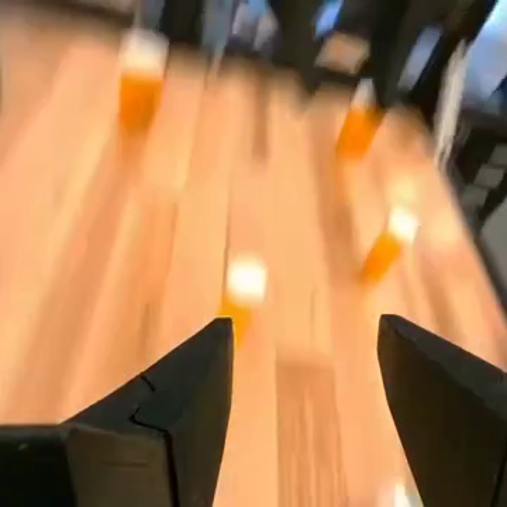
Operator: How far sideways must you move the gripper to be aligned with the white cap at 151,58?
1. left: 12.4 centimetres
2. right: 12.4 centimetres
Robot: 1. left: 12.4 centimetres
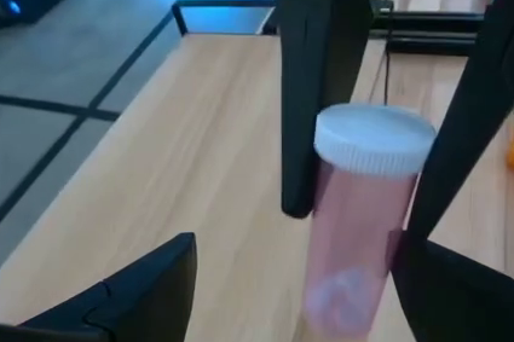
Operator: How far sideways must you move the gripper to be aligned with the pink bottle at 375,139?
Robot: Right: 1.5 centimetres.
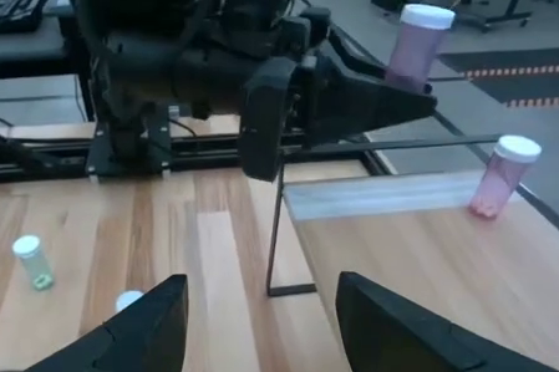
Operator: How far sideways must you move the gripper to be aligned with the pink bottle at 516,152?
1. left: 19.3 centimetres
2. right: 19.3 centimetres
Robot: 2. right: 19.3 centimetres
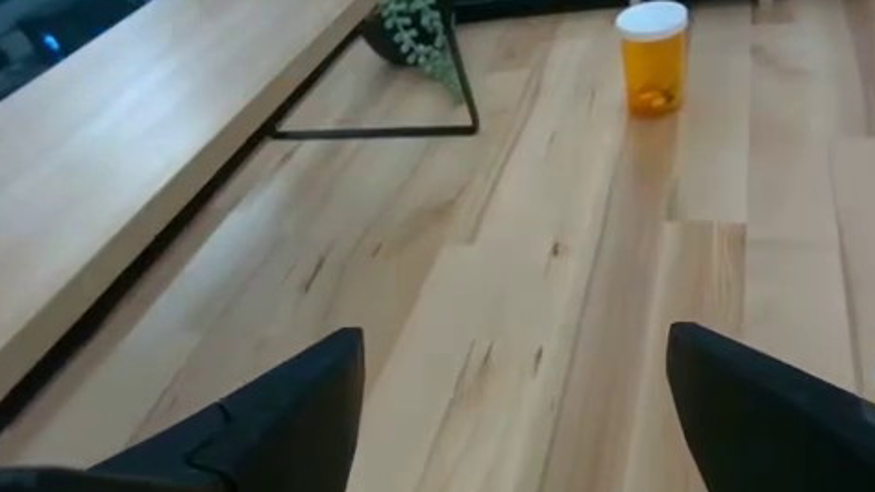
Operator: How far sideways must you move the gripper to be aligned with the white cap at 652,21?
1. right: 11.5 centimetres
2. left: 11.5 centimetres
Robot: 1. right: 11.5 centimetres
